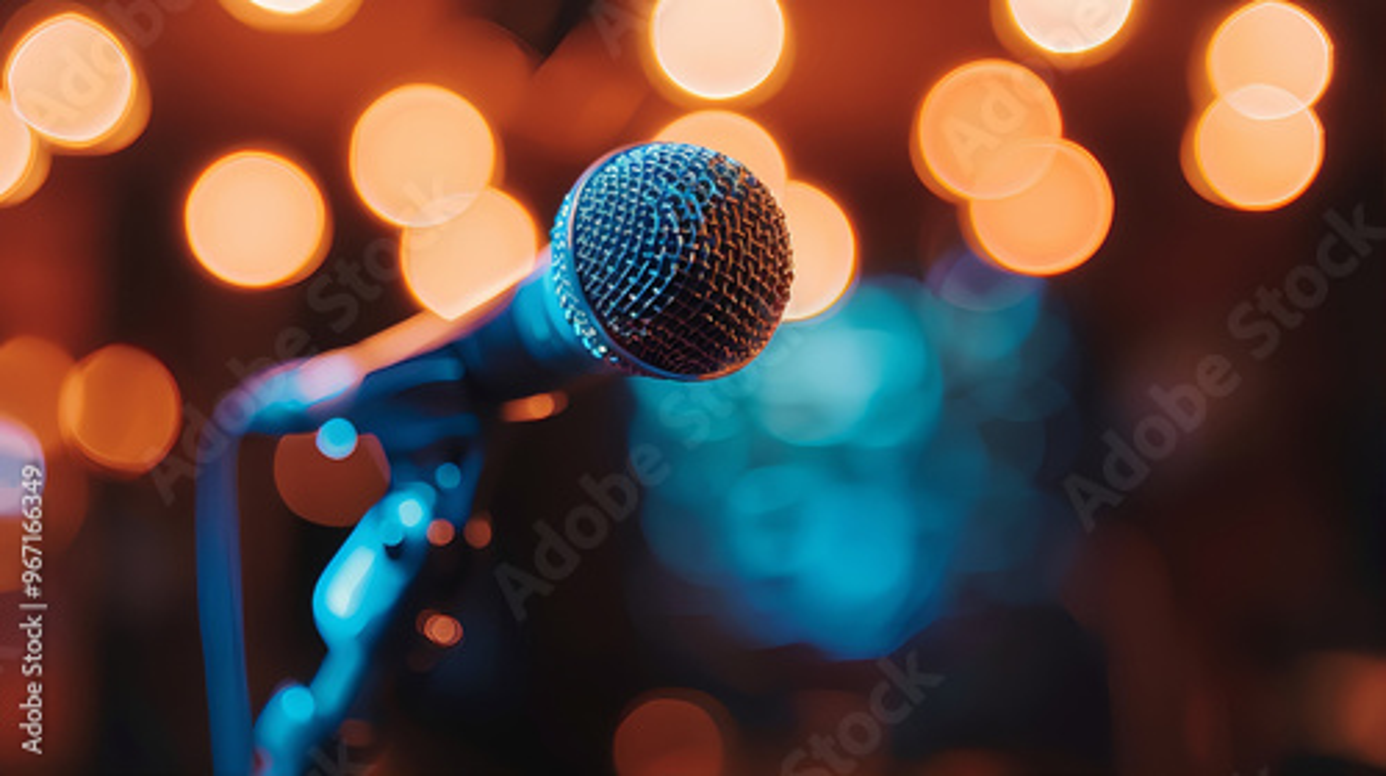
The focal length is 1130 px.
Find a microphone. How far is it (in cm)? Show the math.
Location: (594, 295)
Edges: (250, 428), (783, 217)
Apparent span = √((783 - 250)² + (428 - 217)²) = 573 px
Real span ≈ 12.5 cm
Depth = focal length · real span / apparent span = 1130 · 12.5 / 573 = 24.7 cm
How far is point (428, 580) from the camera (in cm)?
24.1
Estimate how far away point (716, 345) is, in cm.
24.9
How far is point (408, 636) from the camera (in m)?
0.241
